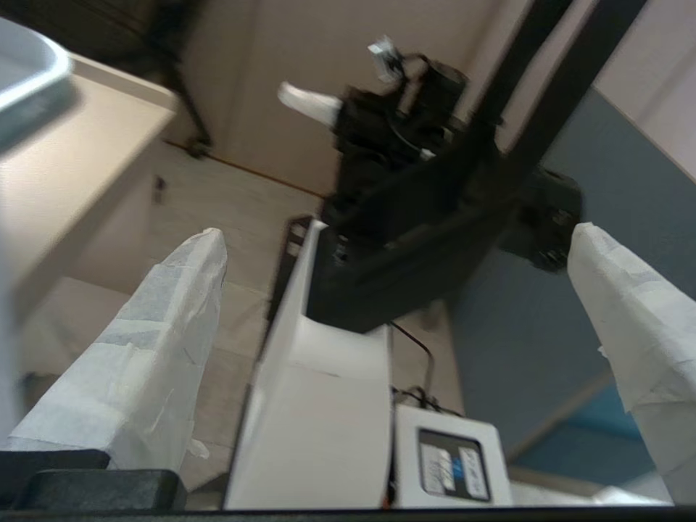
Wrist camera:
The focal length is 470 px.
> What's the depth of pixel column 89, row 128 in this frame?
The camera is separated from pixel column 89, row 128 by 73.6 cm.
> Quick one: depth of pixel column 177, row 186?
Looking through the camera, pixel column 177, row 186 is about 206.9 cm away.
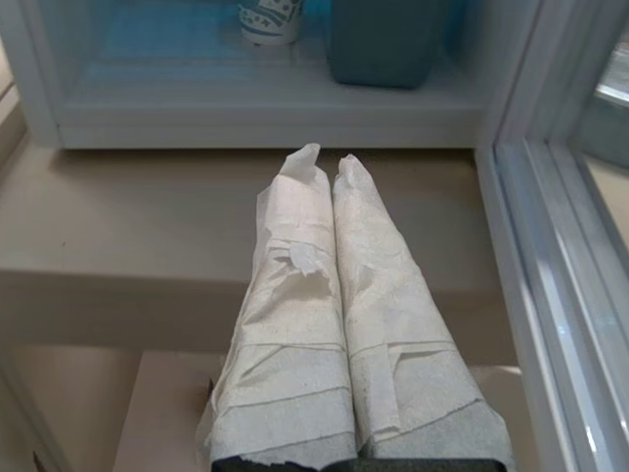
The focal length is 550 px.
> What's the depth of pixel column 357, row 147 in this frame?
The camera is separated from pixel column 357, row 147 by 45.4 cm.
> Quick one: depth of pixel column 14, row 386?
Looking through the camera, pixel column 14, row 386 is about 49.2 cm away.
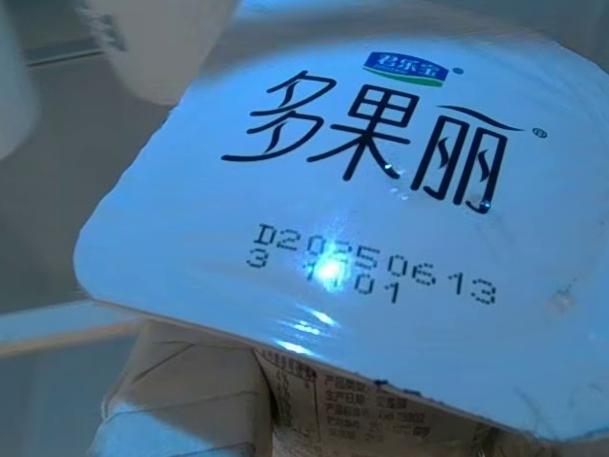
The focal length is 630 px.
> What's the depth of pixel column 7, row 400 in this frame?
The camera is separated from pixel column 7, row 400 by 29.1 cm.
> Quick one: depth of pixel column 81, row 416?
Looking through the camera, pixel column 81, row 416 is about 30.5 cm away.
